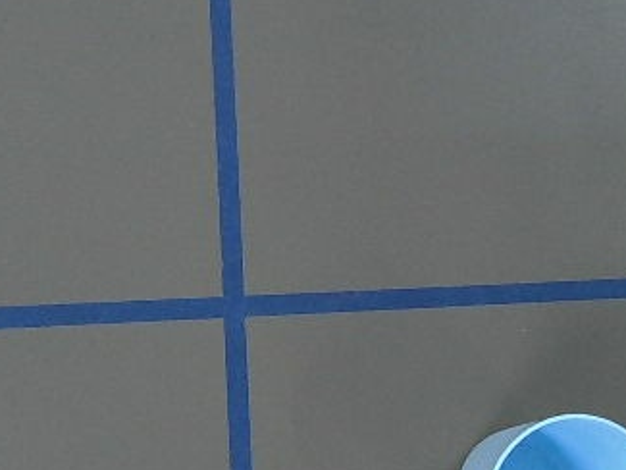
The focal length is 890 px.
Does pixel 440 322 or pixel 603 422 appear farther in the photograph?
pixel 440 322

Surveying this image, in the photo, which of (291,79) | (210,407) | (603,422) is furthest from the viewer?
(291,79)

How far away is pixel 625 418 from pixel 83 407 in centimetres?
26.2

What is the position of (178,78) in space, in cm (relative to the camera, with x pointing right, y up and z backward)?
(-6.4, 7.5, -44.0)

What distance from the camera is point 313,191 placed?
0.44m

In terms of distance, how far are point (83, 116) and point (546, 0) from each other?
24.0 cm

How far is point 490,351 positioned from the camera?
0.43 metres

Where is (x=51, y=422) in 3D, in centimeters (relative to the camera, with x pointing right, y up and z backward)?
(-11.8, -8.5, -41.0)

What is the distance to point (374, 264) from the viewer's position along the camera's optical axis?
1.427 feet

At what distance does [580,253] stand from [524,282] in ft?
0.11

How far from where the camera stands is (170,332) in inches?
16.59

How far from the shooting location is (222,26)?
446 mm

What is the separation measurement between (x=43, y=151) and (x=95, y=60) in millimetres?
50

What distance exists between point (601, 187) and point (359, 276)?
0.14 metres

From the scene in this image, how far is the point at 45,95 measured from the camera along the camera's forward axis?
1.420 feet

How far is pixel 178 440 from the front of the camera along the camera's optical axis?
414mm

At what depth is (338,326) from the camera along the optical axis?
0.43 m

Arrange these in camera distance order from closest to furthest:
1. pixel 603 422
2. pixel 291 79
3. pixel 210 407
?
pixel 603 422 < pixel 210 407 < pixel 291 79

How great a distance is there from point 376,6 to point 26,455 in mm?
272

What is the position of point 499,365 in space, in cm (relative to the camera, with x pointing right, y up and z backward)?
(9.2, -6.4, -43.4)

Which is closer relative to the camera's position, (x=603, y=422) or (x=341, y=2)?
(x=603, y=422)

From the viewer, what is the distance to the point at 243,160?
17.20 inches

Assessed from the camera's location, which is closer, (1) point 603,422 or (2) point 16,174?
(1) point 603,422
